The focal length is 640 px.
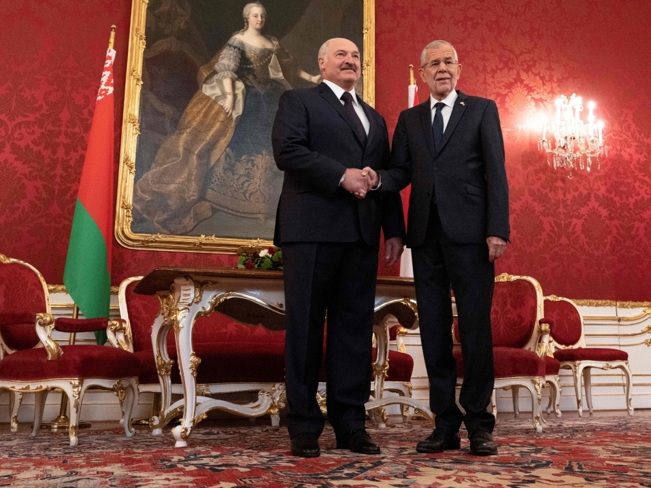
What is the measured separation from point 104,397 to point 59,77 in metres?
2.26

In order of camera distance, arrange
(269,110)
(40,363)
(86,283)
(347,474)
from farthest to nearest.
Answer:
1. (269,110)
2. (86,283)
3. (40,363)
4. (347,474)

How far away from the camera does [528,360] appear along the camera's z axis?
12.1 feet

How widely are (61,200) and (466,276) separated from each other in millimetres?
3110

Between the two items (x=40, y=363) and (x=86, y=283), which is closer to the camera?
(x=40, y=363)

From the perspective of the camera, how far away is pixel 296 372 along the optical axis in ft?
8.13

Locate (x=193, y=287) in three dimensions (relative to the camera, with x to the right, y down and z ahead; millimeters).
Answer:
(-569, 189, 2782)

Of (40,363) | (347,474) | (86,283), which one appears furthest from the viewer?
(86,283)

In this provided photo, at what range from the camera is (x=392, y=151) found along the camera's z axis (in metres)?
2.81

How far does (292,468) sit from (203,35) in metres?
3.71

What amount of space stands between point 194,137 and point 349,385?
2.77 meters

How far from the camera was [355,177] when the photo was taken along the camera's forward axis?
2.48 metres

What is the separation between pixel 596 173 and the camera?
5.60m

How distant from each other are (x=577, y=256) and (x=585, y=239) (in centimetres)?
17

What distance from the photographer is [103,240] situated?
4.11 meters

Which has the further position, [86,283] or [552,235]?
[552,235]

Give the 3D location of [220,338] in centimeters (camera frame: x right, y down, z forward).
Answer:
(-70, 63, 426)

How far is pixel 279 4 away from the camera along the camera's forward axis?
5.02 meters

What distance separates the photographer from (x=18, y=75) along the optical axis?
451cm

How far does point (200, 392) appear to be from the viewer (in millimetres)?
3592

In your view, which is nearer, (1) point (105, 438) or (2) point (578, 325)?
(1) point (105, 438)

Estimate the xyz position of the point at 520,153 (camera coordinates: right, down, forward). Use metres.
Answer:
(1.66, -0.77, 5.45)

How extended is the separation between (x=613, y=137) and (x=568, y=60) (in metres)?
0.80
